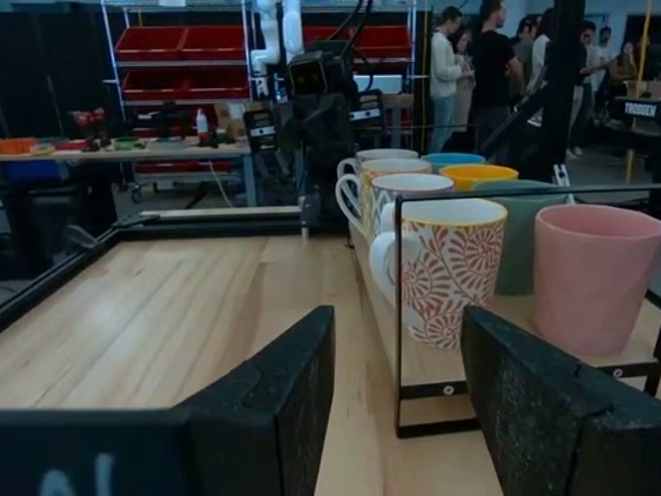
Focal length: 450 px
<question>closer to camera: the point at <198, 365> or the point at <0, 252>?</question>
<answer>the point at <198, 365></answer>
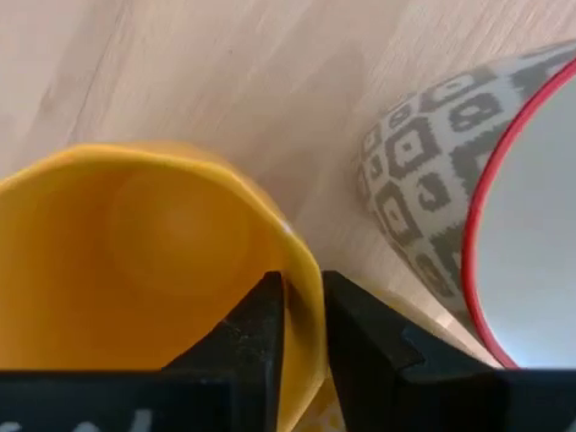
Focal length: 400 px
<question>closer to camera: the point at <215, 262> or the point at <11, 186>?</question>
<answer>the point at <11, 186></answer>
